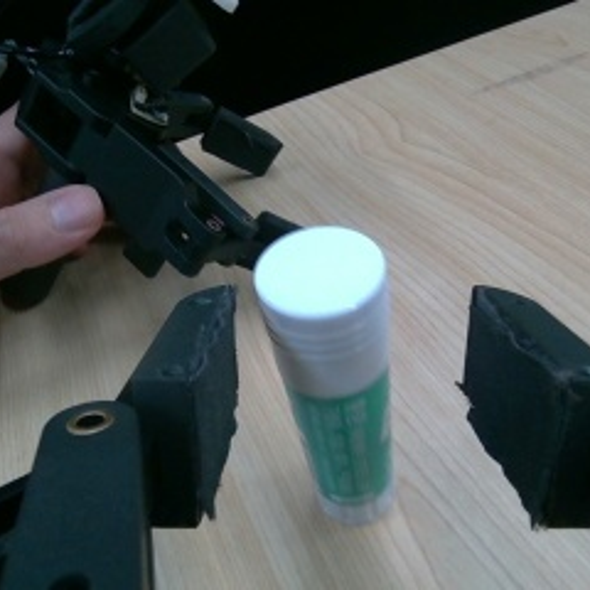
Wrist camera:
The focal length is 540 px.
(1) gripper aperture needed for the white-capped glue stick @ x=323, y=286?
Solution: Around 1in across.
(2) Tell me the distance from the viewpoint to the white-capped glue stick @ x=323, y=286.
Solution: 4in or so.
